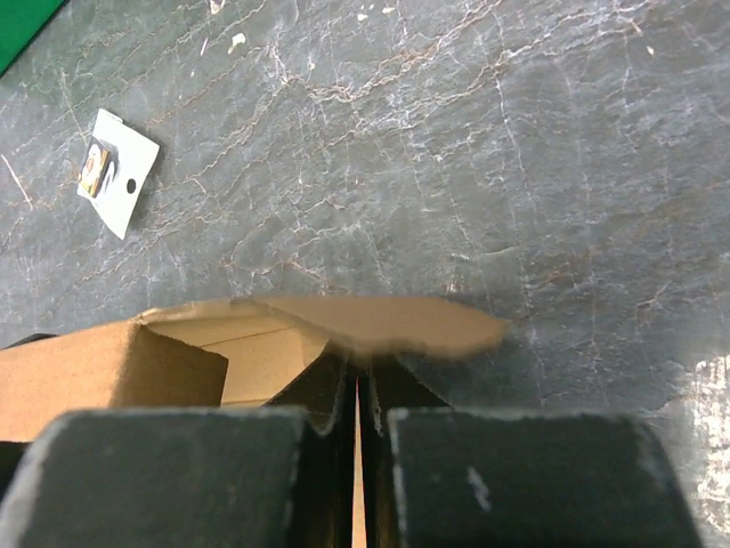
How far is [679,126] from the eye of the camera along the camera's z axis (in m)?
0.107

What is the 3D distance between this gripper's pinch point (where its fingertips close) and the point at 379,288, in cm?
1.6

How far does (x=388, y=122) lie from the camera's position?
15.1 centimetres

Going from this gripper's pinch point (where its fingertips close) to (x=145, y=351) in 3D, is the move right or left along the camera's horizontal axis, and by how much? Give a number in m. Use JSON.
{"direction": "left", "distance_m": 0.042}

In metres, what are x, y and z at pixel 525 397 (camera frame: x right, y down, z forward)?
(0.046, 0.035, 0.126)

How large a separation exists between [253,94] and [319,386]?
142mm

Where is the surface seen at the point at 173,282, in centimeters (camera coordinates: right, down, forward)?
(-9.1, 0.4, 21.3)

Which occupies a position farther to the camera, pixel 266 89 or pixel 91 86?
pixel 91 86

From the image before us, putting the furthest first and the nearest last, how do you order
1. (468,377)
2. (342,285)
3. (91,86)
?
1. (91,86)
2. (342,285)
3. (468,377)

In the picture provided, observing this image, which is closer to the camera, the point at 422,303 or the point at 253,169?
the point at 422,303

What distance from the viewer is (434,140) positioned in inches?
5.58

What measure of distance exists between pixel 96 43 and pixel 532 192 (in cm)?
26.6

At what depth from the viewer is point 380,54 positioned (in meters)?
0.153

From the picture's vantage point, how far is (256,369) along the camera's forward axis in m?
0.174

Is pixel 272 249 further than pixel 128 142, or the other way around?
pixel 128 142

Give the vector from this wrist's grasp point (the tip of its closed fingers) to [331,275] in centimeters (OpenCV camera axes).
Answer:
(-0.9, -1.8, 1.3)

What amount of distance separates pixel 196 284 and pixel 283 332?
0.204 feet

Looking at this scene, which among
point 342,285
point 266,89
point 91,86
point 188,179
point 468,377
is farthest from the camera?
point 91,86

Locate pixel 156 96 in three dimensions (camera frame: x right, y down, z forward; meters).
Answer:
(-0.104, -0.090, 0.223)

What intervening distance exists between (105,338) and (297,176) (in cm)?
9.9

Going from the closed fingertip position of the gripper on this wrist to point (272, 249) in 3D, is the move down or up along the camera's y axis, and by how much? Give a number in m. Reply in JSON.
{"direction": "up", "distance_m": 0.028}

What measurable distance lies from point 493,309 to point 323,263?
0.064m

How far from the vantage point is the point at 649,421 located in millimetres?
109

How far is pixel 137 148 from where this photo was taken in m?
0.220

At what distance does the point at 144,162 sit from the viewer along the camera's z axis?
21.8 centimetres

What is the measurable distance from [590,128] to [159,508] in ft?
0.417

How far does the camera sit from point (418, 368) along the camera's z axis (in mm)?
144
